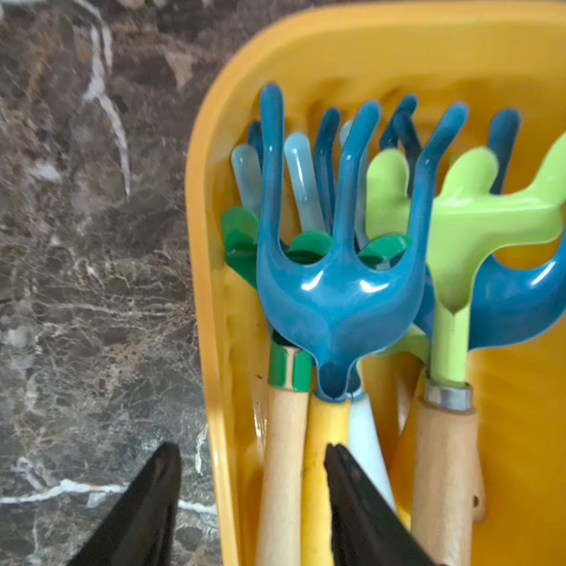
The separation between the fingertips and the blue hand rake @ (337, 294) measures 55 mm.
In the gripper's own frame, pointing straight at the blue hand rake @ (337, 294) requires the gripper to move up.
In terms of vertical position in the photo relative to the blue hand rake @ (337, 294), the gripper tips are further down.
